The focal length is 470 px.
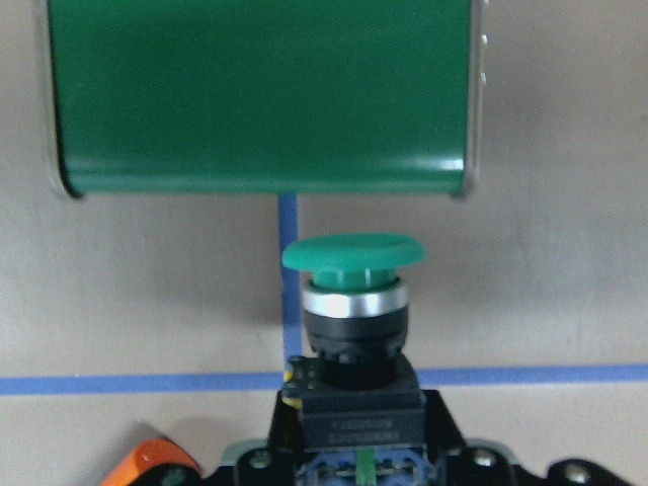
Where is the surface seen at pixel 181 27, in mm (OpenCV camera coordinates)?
(-53, -77, 168)

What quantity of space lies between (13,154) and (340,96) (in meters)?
0.179

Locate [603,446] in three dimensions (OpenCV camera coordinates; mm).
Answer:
(157, 116, 266)

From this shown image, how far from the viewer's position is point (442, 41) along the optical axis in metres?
0.170

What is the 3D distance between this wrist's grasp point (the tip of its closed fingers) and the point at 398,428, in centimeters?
3.9

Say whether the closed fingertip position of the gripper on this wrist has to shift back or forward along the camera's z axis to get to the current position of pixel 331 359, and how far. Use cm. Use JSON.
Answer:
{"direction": "back", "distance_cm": 3.3}

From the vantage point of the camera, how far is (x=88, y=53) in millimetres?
167

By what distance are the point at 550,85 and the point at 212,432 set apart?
0.851 feet

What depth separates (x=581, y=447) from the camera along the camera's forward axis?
26.5 centimetres

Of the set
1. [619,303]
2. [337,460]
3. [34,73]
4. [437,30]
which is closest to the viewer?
[337,460]

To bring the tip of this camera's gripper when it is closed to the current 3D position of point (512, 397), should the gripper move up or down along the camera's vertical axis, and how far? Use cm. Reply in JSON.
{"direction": "down", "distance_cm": 2.8}

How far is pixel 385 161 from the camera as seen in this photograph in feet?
0.575

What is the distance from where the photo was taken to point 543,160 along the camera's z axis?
24.7 centimetres

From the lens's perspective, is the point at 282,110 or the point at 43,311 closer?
the point at 282,110

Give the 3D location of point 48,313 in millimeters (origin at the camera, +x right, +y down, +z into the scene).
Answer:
(-149, 38, 248)

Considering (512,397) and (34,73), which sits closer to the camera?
(34,73)

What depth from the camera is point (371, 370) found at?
0.125m

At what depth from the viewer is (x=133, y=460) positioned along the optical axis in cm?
22.5

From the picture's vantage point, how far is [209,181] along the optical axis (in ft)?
0.579

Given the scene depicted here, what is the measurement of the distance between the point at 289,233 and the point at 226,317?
5.7cm

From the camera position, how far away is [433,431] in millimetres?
130

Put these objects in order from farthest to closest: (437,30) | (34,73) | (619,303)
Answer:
(619,303) > (34,73) > (437,30)

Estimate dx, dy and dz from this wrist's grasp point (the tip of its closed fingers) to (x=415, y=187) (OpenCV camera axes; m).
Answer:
(0.022, -0.080, 0.020)

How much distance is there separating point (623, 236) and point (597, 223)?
1.6 centimetres

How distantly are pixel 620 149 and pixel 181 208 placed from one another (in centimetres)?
23.3

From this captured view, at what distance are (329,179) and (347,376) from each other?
0.079 meters

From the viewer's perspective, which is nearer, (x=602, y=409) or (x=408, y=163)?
(x=408, y=163)
